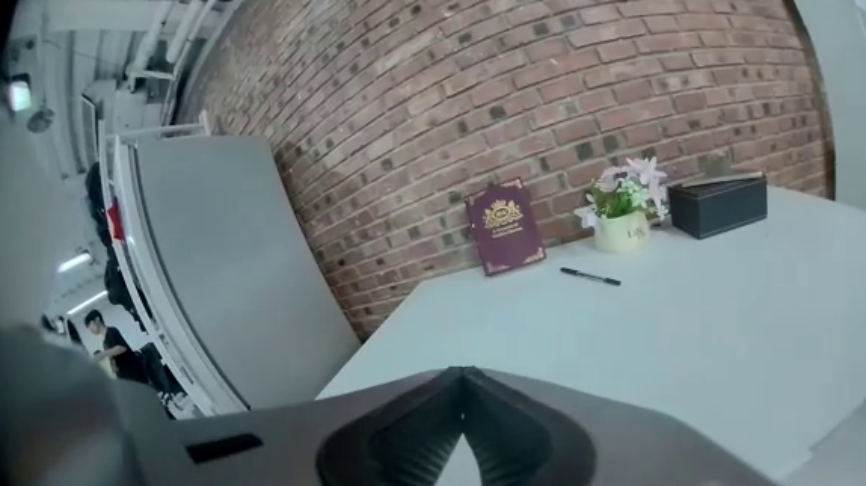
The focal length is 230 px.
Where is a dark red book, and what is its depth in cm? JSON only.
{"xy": [504, 225], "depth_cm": 56.0}
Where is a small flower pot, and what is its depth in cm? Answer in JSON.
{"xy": [620, 216], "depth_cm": 41.7}
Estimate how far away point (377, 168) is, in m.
0.676
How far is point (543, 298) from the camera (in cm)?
40.8
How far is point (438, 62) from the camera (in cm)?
52.7
